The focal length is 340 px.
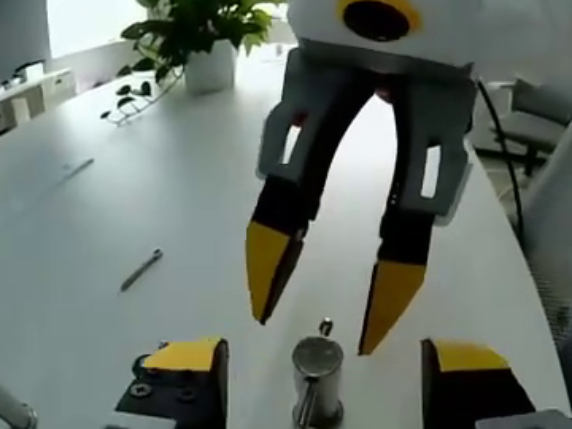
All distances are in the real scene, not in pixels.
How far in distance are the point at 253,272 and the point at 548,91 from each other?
2036 mm

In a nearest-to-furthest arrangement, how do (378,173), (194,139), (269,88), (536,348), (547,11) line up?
(547,11)
(536,348)
(378,173)
(194,139)
(269,88)

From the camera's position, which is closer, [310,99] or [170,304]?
[310,99]

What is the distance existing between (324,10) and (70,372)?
0.254m

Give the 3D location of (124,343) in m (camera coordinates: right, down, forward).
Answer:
(-0.113, 0.090, 0.201)

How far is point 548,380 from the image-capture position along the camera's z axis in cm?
14.4

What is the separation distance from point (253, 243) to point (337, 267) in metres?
0.123

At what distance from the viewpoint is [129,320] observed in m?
0.218

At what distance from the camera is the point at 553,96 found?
4.398 ft

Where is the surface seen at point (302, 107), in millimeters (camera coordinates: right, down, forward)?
(7, -49, 148)

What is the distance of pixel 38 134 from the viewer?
0.660 meters

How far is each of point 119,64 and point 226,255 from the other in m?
3.426

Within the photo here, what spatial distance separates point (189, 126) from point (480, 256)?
0.508 meters

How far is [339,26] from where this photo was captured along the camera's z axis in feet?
0.341

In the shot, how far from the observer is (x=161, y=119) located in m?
0.618

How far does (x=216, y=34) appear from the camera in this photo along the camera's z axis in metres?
0.654

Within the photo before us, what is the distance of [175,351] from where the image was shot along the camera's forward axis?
0.100 meters

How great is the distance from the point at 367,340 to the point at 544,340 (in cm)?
15.0

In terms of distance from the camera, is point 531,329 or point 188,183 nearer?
point 531,329

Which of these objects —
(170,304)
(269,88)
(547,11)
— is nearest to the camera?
(547,11)

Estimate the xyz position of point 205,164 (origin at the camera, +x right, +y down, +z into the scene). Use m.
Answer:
(-0.106, -0.065, 0.428)

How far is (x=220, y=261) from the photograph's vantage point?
0.890 feet

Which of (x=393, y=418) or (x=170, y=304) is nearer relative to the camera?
(x=393, y=418)
